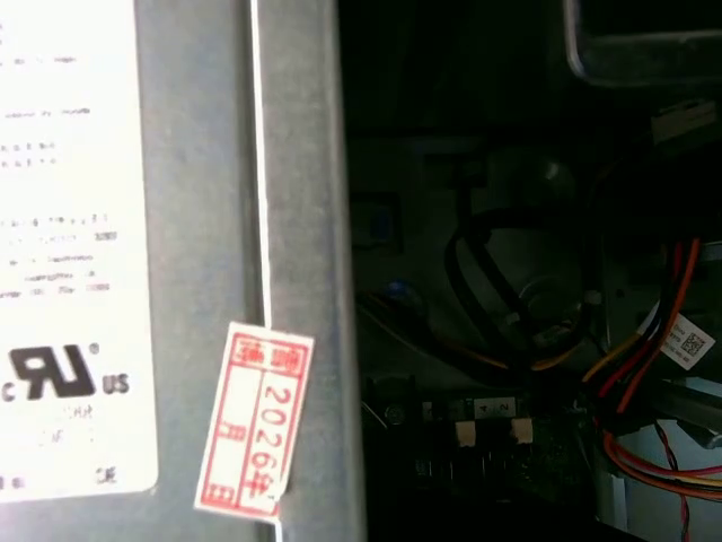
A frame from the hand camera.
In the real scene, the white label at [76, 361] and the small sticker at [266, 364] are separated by 15 mm, point to point.
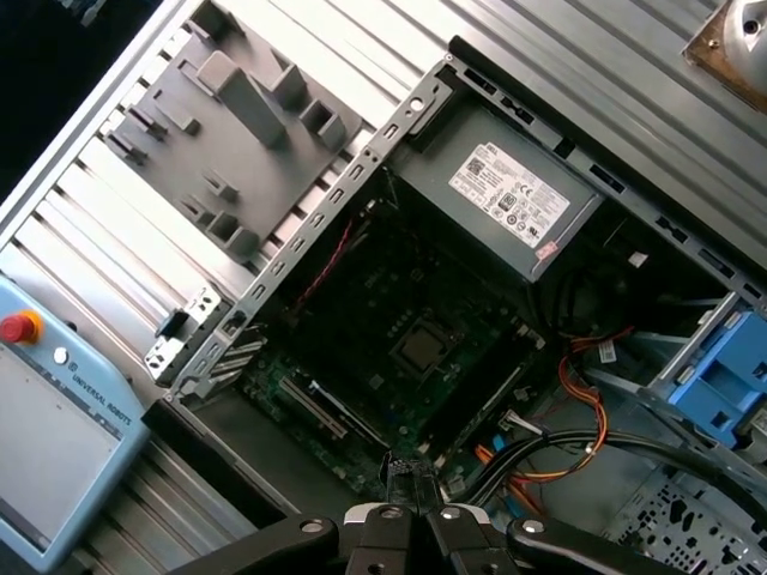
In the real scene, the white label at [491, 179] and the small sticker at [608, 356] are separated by 208 mm, point to point.
